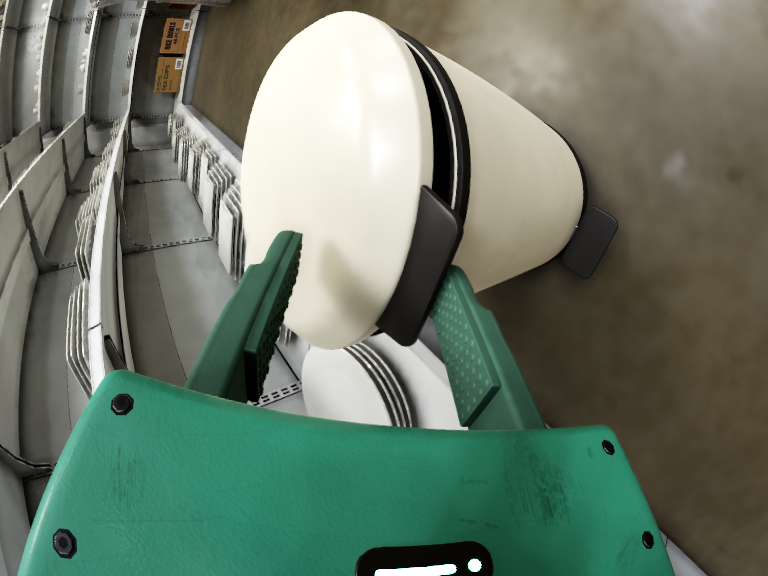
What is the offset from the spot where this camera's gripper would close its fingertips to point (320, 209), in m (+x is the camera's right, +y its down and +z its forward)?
(-0.024, -0.025, 0.002)

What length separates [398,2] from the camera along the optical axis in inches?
19.76

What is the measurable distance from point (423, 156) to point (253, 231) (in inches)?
5.62

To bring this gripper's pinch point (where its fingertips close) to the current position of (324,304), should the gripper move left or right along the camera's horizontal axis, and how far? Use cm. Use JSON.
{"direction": "left", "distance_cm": 2.6}

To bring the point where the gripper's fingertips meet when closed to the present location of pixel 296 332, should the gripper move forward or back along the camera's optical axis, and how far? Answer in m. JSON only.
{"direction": "forward", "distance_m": 0.077}

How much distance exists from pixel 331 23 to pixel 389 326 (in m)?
0.18

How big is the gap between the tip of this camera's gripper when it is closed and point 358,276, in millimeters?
9

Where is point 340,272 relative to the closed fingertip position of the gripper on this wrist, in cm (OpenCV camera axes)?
(-1.4, 0.5, 0.6)

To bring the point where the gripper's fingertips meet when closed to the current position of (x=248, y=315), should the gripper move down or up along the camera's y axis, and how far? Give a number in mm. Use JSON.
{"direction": "down", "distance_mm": 20}

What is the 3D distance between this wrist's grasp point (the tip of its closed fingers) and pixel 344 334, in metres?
0.06

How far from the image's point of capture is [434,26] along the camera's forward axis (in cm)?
46.6

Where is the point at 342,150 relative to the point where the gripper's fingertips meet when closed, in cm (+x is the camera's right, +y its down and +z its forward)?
(-1.2, -4.9, -1.4)

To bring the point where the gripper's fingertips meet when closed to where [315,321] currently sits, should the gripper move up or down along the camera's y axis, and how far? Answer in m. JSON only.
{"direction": "down", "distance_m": 0.032}

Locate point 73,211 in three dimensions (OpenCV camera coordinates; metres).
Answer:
(-1.752, -0.432, 1.129)

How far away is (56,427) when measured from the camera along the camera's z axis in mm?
446

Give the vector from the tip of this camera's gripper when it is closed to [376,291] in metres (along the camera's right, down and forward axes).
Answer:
(0.003, 0.014, 0.006)

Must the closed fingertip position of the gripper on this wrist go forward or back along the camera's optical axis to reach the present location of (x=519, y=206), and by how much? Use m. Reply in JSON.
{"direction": "forward", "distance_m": 0.060}

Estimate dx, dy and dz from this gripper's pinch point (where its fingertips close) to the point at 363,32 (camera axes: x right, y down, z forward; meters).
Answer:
(-0.004, -0.118, -0.021)

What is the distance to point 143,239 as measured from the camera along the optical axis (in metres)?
1.16

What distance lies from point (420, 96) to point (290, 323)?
0.548 ft
